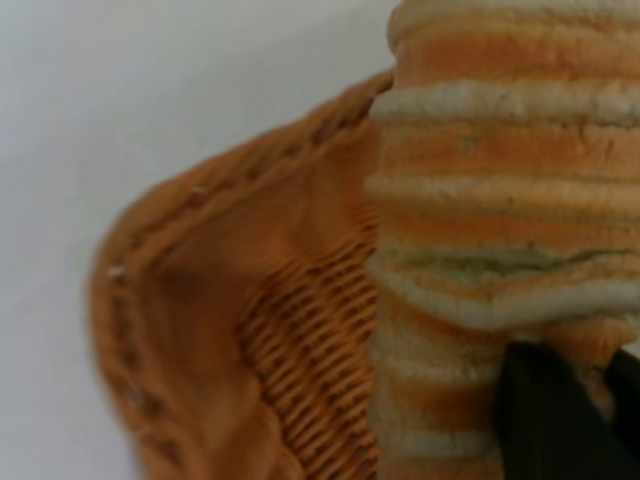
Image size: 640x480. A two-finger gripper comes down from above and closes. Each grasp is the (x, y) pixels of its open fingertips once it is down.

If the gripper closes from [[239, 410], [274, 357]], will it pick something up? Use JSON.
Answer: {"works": false, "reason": "too_narrow"}

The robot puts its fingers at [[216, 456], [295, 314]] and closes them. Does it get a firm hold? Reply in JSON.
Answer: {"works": true}

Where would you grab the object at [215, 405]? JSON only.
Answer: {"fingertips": [[189, 461], [310, 305]]}

